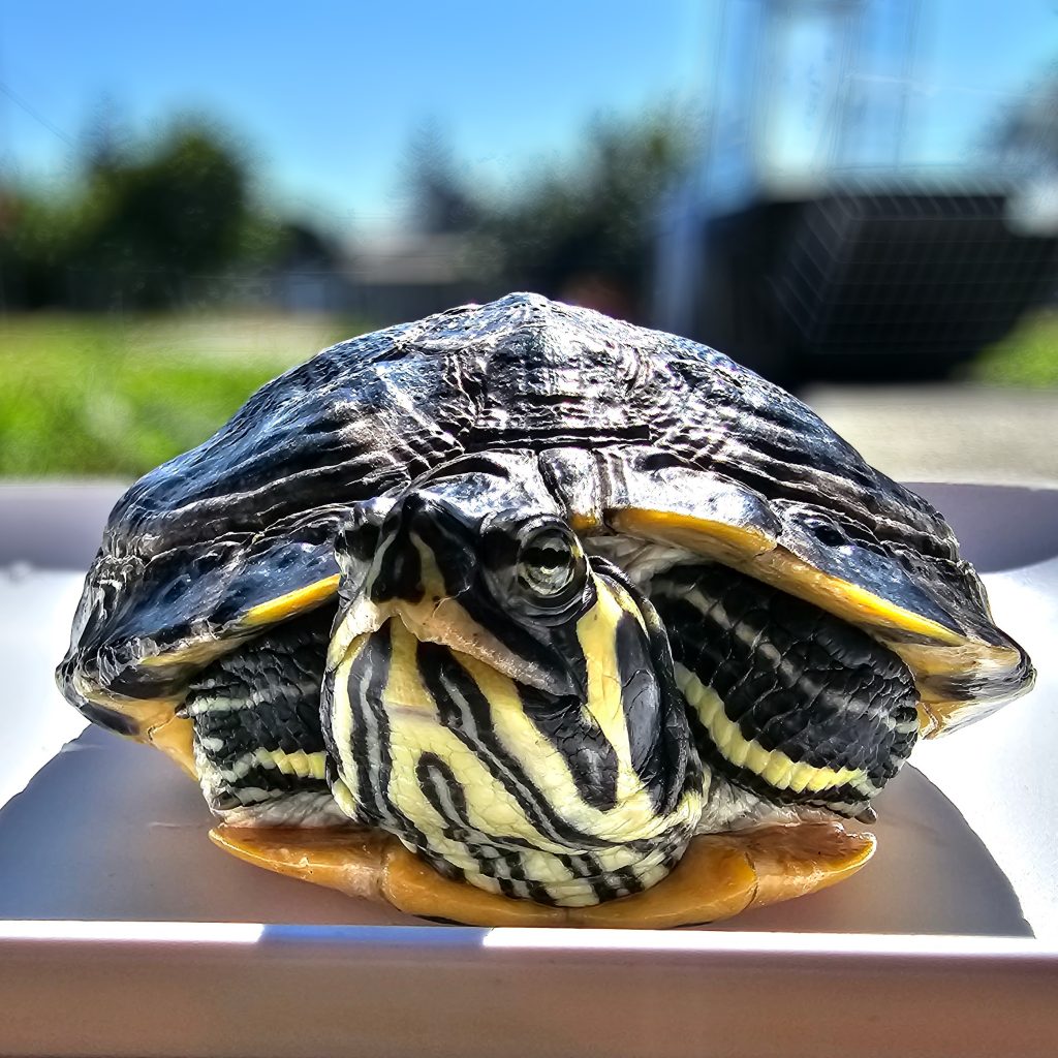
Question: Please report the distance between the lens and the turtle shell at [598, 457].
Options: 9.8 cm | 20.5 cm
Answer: 20.5 cm

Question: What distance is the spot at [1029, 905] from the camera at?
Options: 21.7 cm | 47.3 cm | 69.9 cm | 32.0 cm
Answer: 21.7 cm

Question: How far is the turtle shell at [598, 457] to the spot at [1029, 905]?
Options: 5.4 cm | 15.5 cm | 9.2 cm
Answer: 9.2 cm

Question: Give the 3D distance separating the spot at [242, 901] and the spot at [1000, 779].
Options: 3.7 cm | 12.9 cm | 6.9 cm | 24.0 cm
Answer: 12.9 cm

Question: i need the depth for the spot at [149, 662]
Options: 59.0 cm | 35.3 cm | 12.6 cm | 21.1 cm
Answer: 21.1 cm

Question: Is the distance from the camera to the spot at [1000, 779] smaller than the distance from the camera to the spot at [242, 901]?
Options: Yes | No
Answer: No

